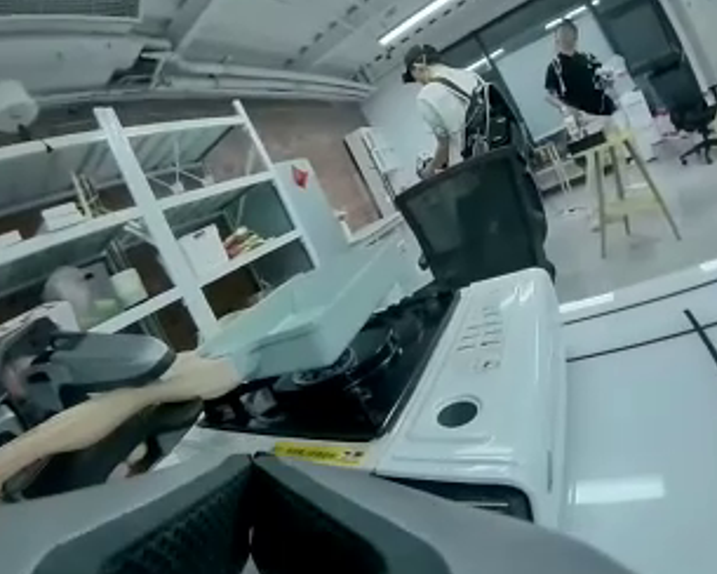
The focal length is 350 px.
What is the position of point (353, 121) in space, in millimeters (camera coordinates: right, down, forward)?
(11, -2459, 5104)

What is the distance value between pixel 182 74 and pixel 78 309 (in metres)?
2.136

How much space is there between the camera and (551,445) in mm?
194

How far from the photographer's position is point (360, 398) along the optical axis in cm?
25.9

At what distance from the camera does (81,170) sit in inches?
57.06

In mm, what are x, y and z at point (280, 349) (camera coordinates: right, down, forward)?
(-52, 43, 240)

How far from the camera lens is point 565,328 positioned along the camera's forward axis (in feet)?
1.282

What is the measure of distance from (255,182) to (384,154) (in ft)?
10.031

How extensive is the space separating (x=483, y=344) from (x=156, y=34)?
3.102 meters

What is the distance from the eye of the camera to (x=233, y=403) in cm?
32.7

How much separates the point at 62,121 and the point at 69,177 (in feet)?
2.341

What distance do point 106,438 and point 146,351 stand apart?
0.192 ft

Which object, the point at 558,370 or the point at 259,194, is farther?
the point at 259,194

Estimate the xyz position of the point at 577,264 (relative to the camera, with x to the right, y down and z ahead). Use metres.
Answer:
(1.544, -0.149, 2.464)

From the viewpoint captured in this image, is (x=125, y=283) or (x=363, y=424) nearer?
(x=363, y=424)

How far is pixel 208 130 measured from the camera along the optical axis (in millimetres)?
1926

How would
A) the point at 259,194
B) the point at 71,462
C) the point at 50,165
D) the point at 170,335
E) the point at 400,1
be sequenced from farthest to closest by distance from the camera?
the point at 400,1 → the point at 259,194 → the point at 170,335 → the point at 50,165 → the point at 71,462

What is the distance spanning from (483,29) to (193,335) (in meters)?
5.168

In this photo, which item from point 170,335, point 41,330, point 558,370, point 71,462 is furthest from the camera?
point 170,335

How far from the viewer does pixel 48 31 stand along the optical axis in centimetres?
117.0

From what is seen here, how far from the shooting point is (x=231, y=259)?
5.915 feet

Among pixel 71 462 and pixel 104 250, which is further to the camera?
pixel 104 250

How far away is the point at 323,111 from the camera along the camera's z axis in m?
4.527
